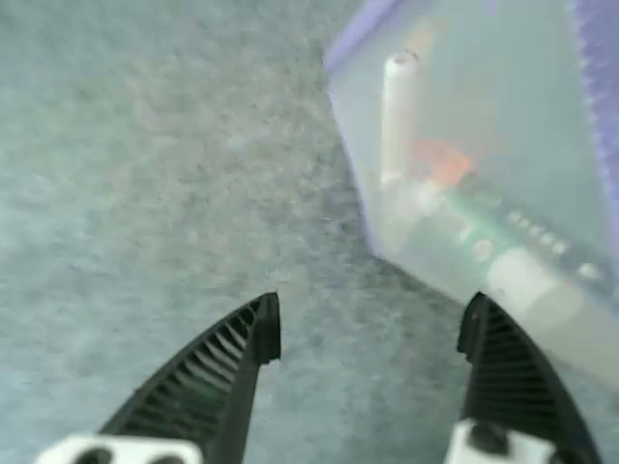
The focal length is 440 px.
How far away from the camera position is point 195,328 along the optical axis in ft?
0.79

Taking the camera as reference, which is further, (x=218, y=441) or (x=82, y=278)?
(x=82, y=278)

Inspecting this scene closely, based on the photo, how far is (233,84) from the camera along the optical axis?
0.25 m

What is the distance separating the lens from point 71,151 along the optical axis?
253 mm

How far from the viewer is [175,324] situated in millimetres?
242

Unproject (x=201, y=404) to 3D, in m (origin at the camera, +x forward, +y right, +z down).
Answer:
(0.088, -0.020, 0.035)

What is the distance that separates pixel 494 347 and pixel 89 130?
0.788 feet

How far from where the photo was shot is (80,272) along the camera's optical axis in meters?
0.25

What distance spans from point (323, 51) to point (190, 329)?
0.576 ft

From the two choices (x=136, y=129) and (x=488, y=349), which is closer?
(x=488, y=349)

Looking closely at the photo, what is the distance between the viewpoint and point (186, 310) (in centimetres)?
24.4

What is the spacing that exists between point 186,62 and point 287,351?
0.575ft

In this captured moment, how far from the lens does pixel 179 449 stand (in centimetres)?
7.5

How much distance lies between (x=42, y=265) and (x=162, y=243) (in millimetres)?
70

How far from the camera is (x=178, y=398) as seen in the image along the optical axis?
0.09m

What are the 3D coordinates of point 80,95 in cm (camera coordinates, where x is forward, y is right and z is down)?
(25.4, -12.7, -7.6)

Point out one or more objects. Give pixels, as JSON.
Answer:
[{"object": "stationery", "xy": [455, 207]}]

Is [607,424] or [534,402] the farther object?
[607,424]
